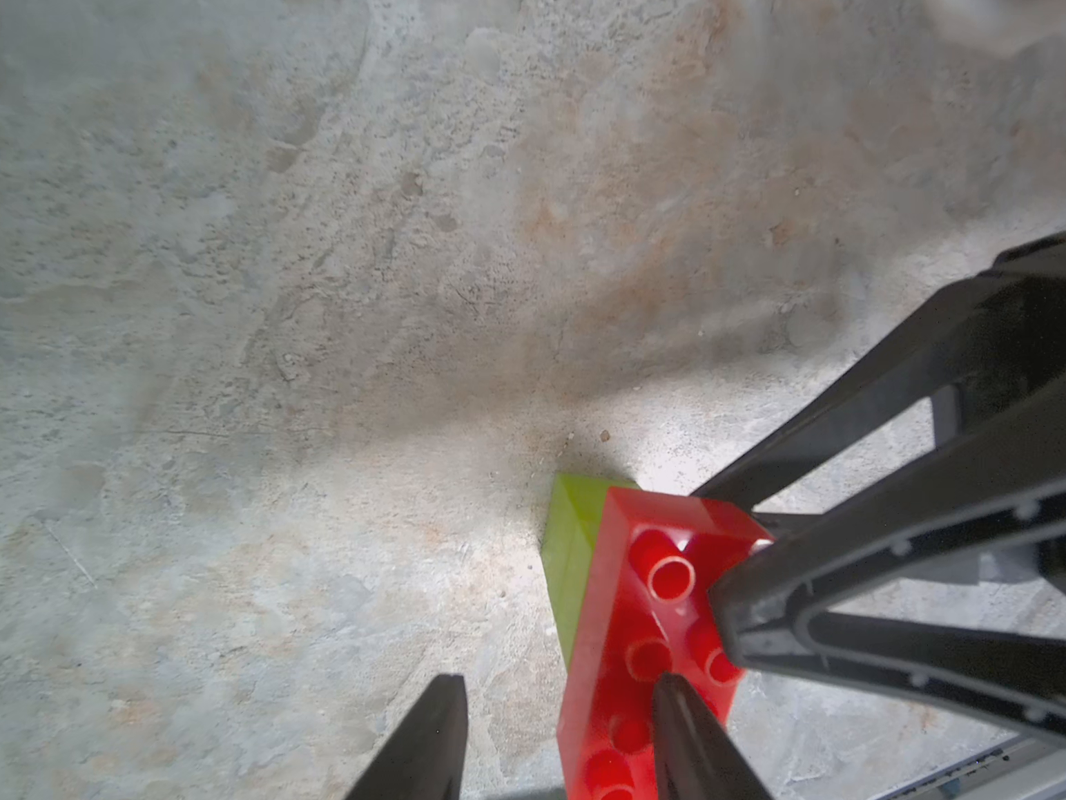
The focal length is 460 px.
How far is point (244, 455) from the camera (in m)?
0.139
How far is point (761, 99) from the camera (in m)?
0.141
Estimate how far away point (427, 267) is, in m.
0.135
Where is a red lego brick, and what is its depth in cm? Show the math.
Position in the image: (669, 541)
Edges: (575, 642), (739, 678)
Size in the image = sqrt((739 - 575)**2 + (678 - 642)**2) = 168 px
Physical size ~ 3.4 cm
Distance from the camera = focal length * physical size / size in the image = 460 * 3.4 / 168 = 9.3 cm
